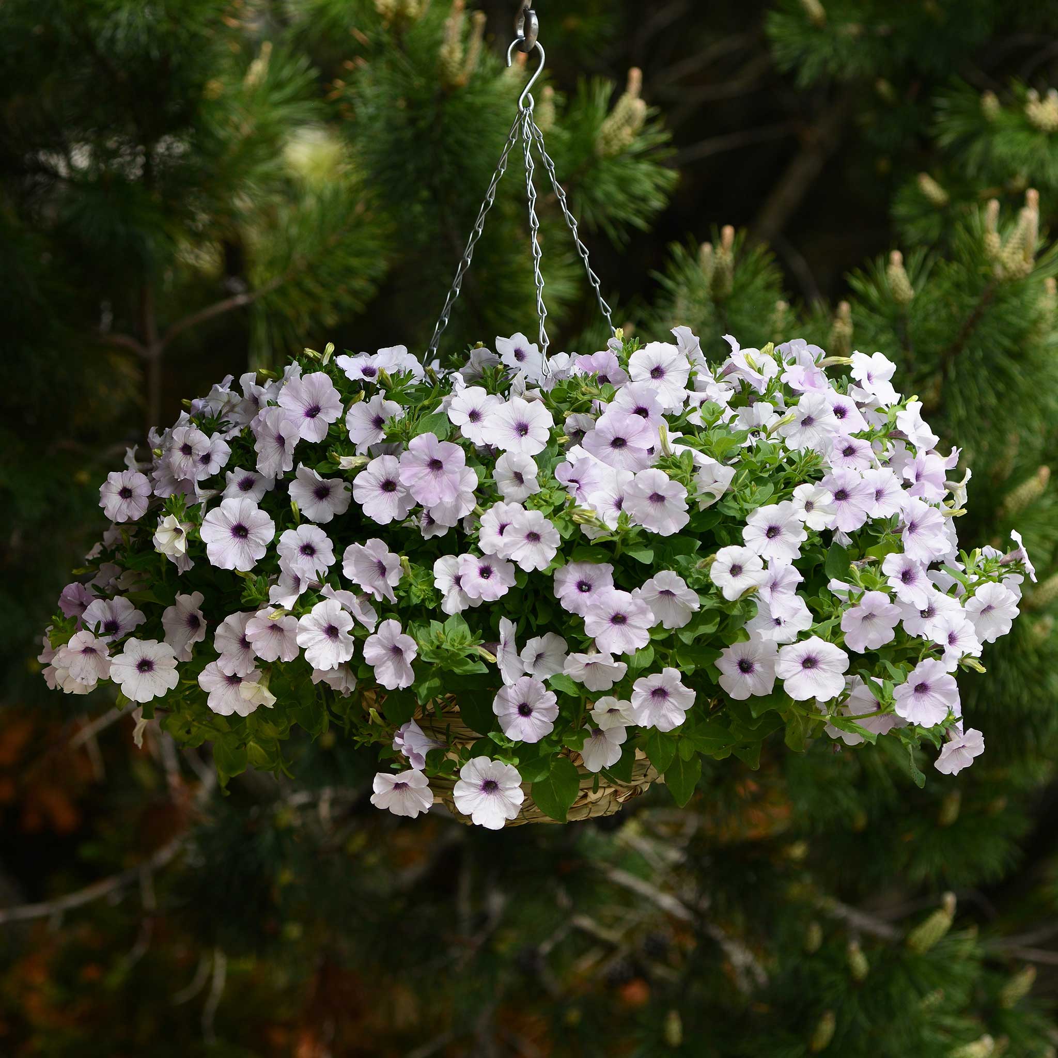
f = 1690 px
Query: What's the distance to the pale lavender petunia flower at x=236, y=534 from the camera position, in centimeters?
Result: 122 centimeters
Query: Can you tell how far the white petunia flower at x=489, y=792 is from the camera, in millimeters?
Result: 1185 millimeters
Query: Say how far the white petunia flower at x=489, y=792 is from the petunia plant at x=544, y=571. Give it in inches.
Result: 6 inches
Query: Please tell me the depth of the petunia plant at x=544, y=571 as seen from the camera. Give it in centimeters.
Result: 119 centimeters
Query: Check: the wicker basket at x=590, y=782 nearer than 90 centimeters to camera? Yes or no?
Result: no
